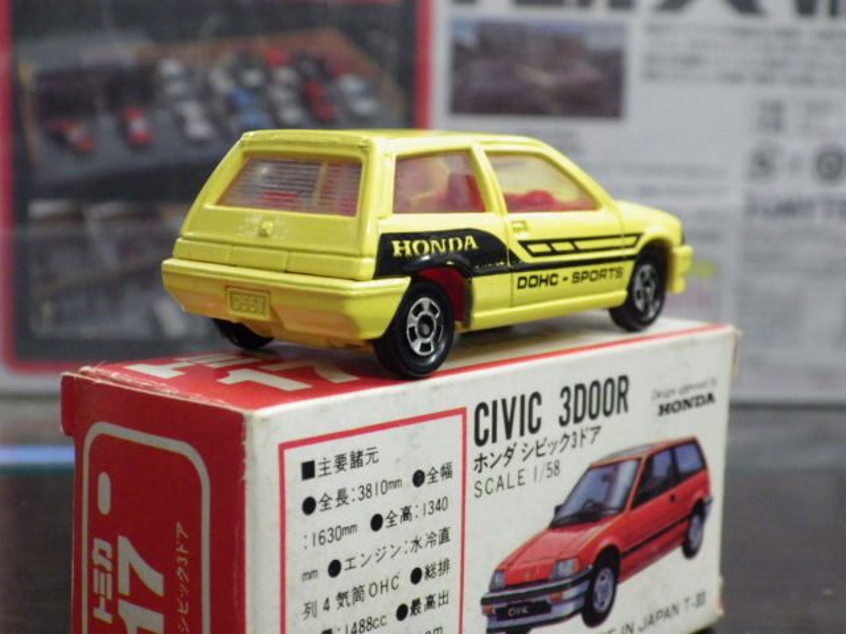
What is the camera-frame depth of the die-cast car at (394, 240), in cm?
16.8
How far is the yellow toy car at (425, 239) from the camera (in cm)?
16.8
